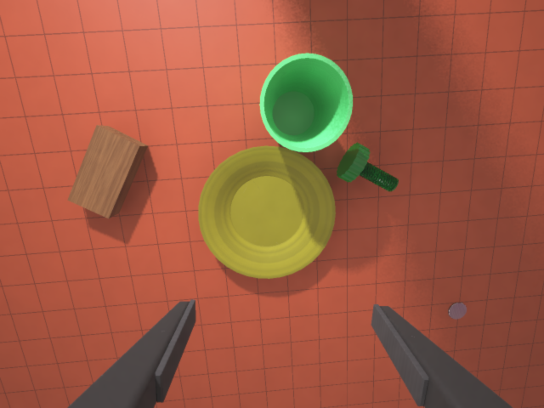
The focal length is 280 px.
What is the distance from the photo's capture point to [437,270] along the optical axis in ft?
1.095

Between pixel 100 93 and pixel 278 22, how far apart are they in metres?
0.184

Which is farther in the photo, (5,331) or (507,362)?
(507,362)

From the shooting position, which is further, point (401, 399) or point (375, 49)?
point (401, 399)

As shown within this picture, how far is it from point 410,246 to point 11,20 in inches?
18.01

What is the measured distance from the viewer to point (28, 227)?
29.6 centimetres

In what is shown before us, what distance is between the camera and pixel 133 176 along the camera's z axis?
284mm

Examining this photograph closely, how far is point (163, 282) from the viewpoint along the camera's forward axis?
1.046ft

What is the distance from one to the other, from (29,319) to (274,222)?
0.303 metres

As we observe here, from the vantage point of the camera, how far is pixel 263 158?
279mm

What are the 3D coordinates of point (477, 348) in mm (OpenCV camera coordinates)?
(267, 187, 363)

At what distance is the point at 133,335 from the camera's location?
1.090 feet

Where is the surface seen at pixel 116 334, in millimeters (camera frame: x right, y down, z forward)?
(-184, 155, 331)

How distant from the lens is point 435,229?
0.321 m

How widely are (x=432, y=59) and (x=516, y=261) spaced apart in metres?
0.259

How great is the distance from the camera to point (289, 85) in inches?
10.02

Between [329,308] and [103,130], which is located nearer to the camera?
[103,130]
